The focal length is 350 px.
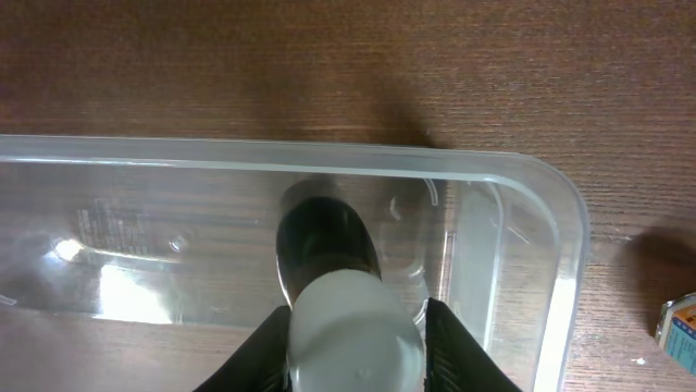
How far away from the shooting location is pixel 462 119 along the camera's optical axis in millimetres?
172

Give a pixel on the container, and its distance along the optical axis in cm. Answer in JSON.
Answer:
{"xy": [511, 218], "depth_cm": 18.2}

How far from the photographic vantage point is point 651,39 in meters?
0.16

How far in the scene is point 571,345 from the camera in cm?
19.6

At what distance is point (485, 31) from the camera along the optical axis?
162 mm

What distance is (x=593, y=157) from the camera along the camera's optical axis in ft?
0.56

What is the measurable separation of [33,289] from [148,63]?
0.17 metres

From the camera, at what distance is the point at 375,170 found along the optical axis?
18.2cm

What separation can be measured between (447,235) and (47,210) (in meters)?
0.23

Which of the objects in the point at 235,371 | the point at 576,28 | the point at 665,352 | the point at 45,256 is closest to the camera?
the point at 235,371

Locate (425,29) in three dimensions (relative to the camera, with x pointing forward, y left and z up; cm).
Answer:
(16.4, -3.8, 7.7)

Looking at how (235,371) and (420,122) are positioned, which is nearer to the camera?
(235,371)

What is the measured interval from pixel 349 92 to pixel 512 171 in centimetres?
9.0

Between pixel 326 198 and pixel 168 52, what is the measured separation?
0.361 feet

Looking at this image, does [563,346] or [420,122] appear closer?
[420,122]

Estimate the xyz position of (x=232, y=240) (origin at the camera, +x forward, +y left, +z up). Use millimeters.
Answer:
(201, 64, -26)

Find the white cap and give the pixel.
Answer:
(353,333)

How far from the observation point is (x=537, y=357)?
0.656 ft

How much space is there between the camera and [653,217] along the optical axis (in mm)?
175
